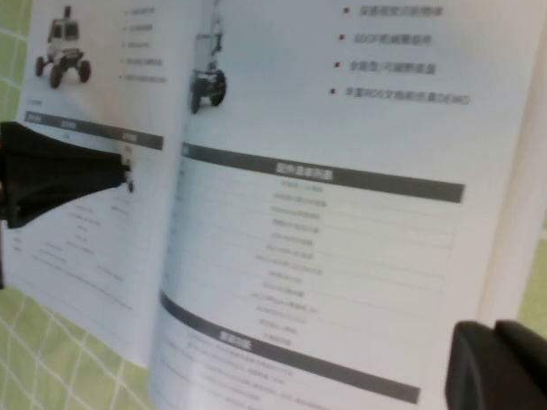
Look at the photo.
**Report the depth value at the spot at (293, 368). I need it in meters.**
0.273 m

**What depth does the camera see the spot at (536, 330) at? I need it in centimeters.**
21.7 cm

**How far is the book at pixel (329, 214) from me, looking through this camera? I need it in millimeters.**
260 mm

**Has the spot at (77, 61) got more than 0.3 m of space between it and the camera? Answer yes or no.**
yes

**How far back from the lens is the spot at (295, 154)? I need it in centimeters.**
27.0 cm

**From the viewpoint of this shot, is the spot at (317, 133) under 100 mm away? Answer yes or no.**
no

